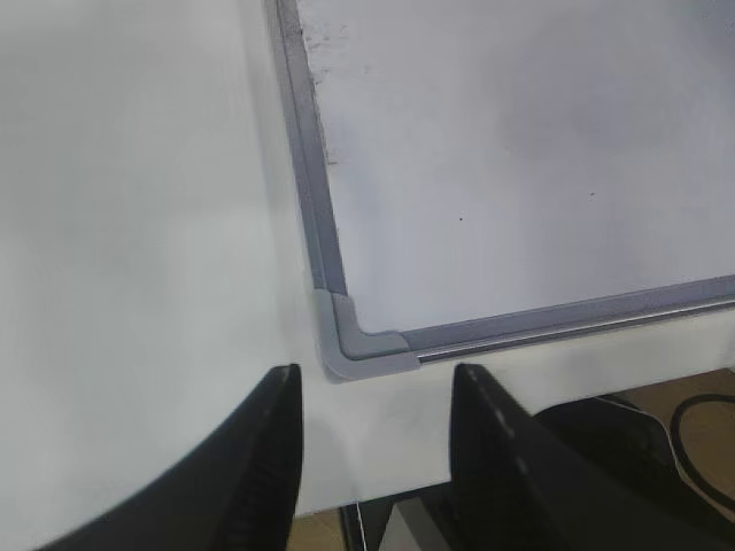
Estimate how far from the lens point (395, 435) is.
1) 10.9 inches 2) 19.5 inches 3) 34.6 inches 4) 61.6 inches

1) 10.9 inches

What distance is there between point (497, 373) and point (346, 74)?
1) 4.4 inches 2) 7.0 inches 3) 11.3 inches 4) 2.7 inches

2) 7.0 inches

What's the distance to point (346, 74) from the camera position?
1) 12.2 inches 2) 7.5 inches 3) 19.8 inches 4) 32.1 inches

1) 12.2 inches

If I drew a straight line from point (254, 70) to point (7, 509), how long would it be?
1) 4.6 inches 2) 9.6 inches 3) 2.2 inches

2) 9.6 inches

